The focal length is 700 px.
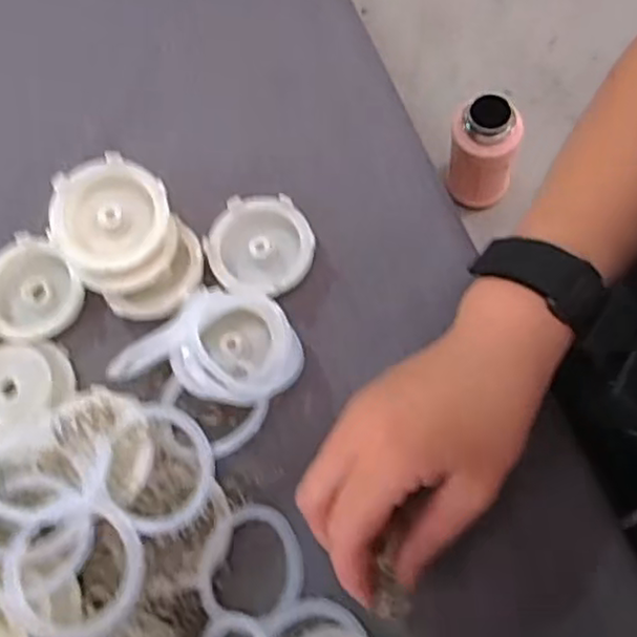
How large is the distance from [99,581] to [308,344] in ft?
0.456

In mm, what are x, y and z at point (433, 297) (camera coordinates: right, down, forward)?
(61, -12, 358)

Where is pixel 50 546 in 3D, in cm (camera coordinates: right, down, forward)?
(-10.9, 9.3, 31.1)

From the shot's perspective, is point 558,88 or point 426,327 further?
point 558,88

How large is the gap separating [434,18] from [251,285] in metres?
1.048

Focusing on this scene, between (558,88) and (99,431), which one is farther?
(558,88)

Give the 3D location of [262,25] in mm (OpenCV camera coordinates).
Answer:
(-35, -191, 440)

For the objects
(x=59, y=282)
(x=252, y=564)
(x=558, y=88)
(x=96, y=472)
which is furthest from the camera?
(x=558, y=88)

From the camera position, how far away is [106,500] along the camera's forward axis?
312 mm

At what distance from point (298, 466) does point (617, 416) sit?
154 millimetres

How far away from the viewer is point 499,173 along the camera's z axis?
42.13 inches

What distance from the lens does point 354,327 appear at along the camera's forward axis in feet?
1.190

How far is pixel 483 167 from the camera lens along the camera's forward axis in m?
1.065

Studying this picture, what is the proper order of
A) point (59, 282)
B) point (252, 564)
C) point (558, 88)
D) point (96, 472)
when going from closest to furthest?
point (96, 472) → point (252, 564) → point (59, 282) → point (558, 88)

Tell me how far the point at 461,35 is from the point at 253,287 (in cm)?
102.9

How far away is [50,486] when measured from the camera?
1.045 feet

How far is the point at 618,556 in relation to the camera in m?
0.338

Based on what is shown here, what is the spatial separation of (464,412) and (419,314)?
94 mm

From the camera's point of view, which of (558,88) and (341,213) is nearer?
(341,213)

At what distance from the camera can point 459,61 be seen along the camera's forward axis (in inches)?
47.04

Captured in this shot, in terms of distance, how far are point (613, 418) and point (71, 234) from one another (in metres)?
0.262

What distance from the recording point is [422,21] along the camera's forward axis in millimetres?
1226

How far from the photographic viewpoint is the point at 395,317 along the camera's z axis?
36.2cm
